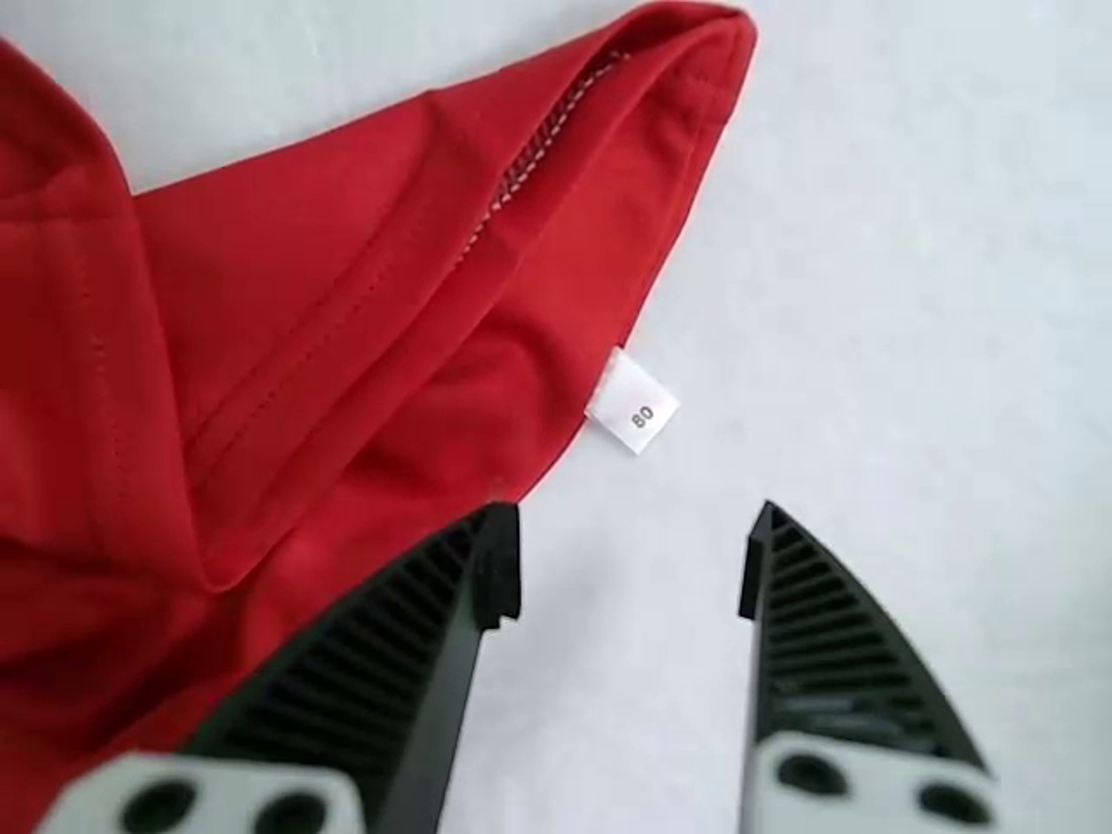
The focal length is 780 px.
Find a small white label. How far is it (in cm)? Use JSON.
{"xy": [631, 405], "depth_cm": 16.0}
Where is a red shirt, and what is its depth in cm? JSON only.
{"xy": [315, 346], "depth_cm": 15.0}
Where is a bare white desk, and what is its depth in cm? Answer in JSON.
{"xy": [904, 259], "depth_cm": 15.3}
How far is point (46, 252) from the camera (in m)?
0.15
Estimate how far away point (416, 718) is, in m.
0.08
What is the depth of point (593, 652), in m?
0.17
